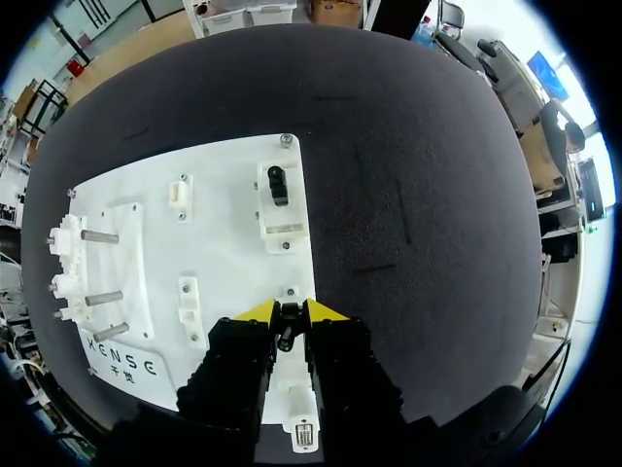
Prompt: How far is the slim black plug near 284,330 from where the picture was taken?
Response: 0.091m

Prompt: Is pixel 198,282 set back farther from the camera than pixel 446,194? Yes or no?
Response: no

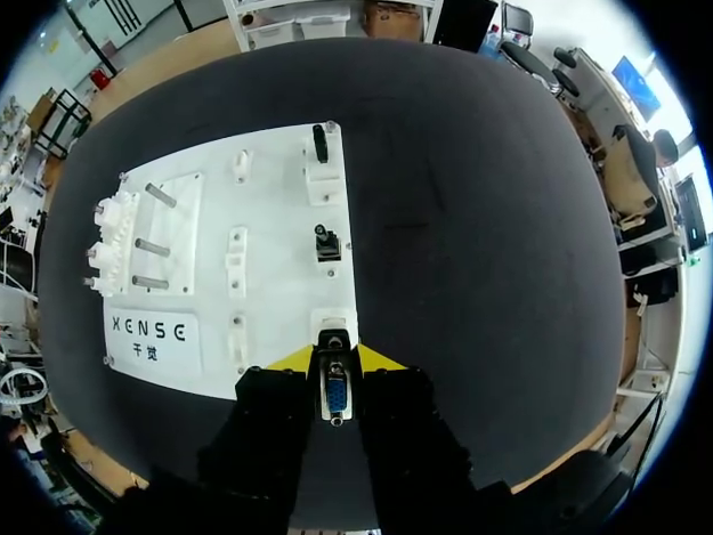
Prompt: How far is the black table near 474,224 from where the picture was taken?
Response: 0.206m

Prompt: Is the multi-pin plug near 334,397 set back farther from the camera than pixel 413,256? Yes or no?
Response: no

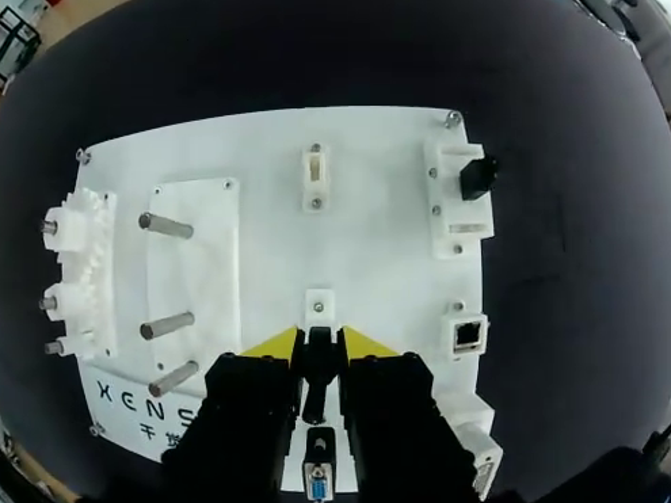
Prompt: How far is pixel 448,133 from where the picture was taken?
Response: 0.156m

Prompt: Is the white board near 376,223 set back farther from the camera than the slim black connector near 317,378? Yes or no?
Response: yes

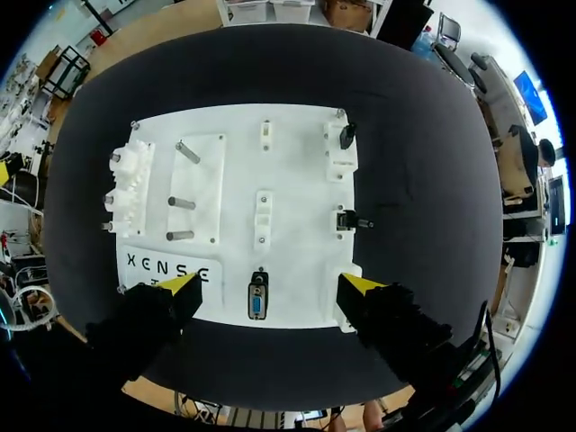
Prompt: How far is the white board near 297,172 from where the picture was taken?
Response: 0.193m

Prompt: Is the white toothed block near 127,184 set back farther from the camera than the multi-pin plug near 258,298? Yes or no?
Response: yes

